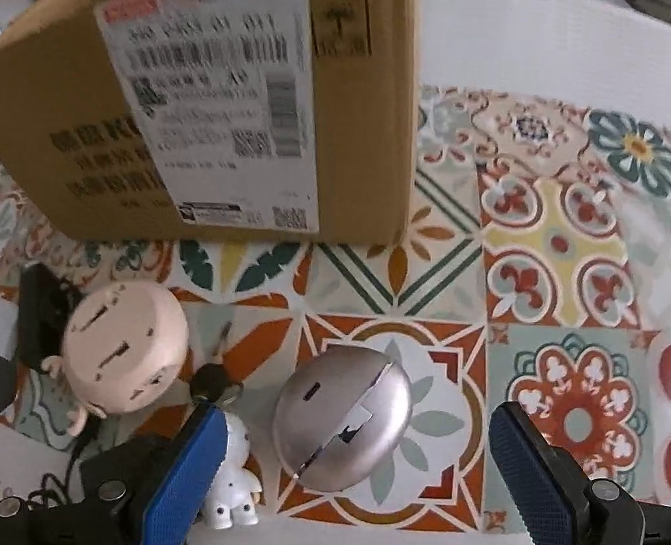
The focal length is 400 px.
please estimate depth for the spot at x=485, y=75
approx. 28.7 cm
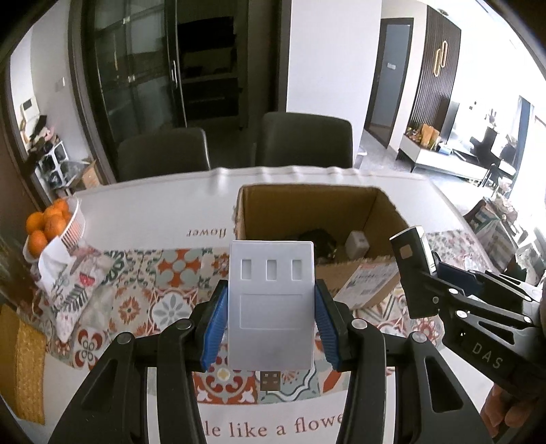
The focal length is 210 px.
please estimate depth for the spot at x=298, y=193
approx. 31.9 cm
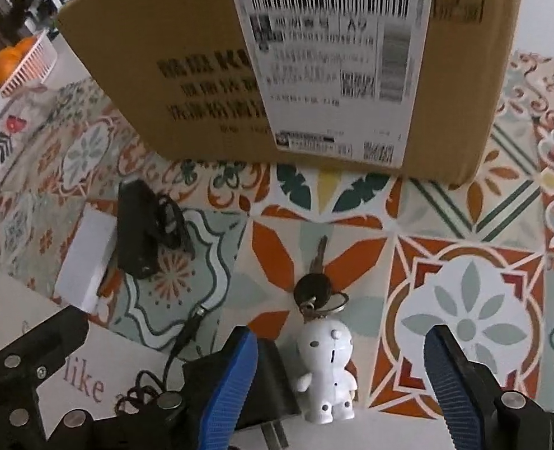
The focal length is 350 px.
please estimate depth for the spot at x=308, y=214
approx. 21.2 cm
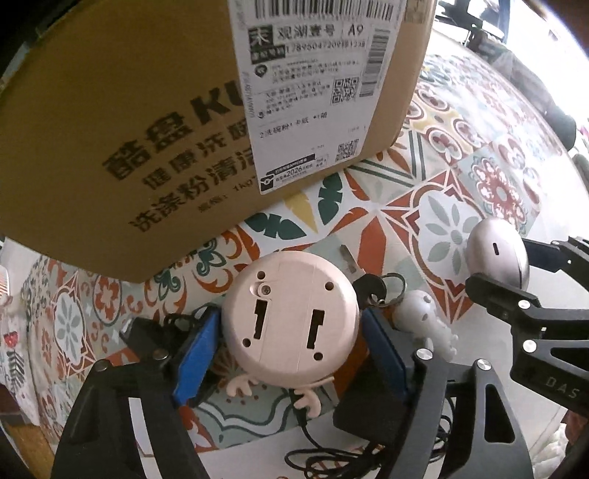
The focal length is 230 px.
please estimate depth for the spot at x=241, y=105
approx. 6.9 cm
